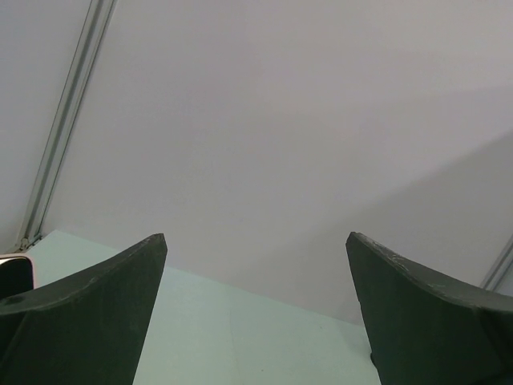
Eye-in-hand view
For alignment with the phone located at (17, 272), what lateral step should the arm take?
left: 23.9 centimetres

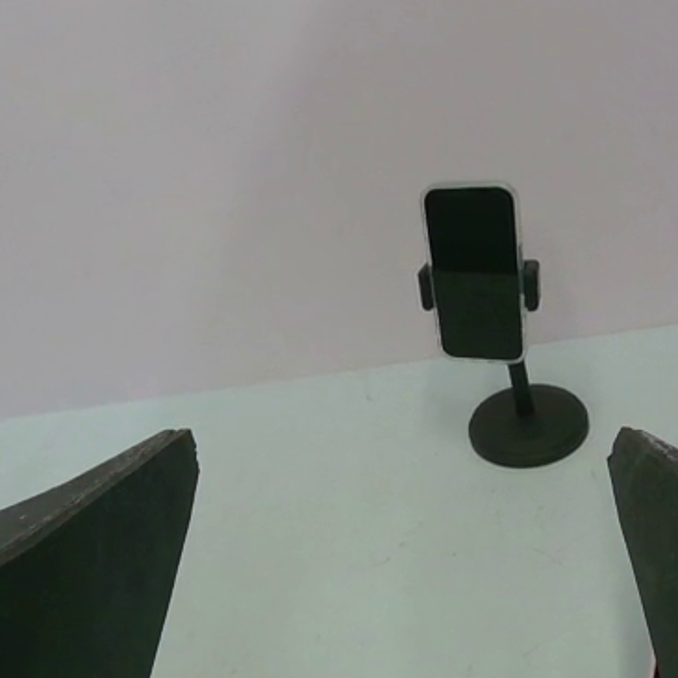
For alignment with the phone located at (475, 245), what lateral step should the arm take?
right: 5.3 centimetres

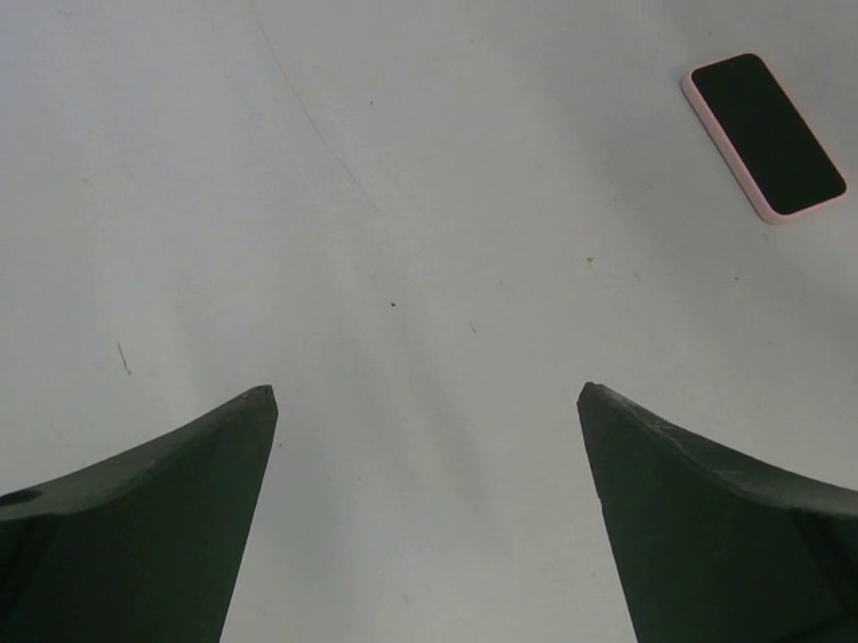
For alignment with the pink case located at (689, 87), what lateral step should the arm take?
right: 21.8 centimetres

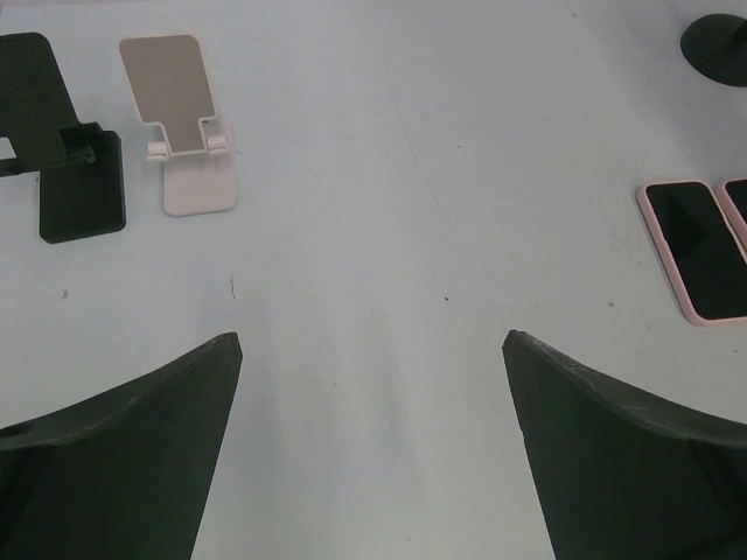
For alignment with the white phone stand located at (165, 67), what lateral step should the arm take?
left: 16.7 centimetres

